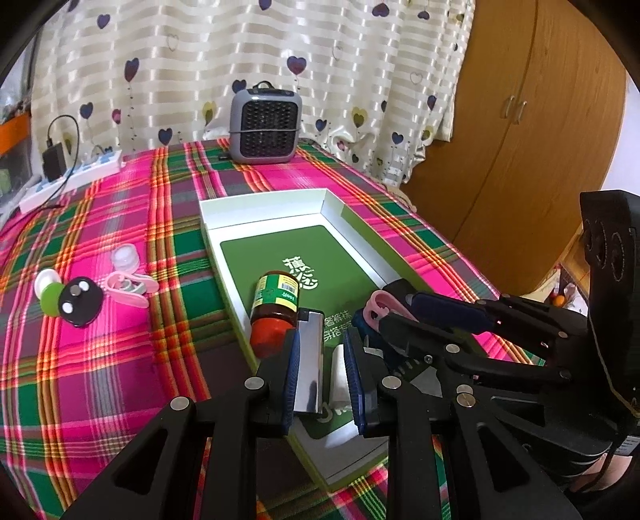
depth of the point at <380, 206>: 35 cm
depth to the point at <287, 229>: 26 cm
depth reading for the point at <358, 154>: 85 cm
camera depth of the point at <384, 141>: 84 cm
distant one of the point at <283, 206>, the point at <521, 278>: the point at <521, 278>
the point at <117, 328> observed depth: 14 cm
